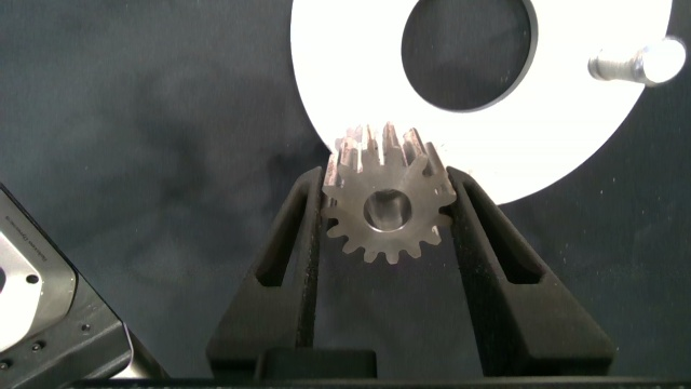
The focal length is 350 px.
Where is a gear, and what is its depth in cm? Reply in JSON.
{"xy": [392, 211], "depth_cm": 11.7}
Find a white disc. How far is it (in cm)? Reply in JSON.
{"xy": [516, 142], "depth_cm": 14.6}
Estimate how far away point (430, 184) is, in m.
0.104
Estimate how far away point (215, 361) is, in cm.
6.4
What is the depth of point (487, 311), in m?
0.083
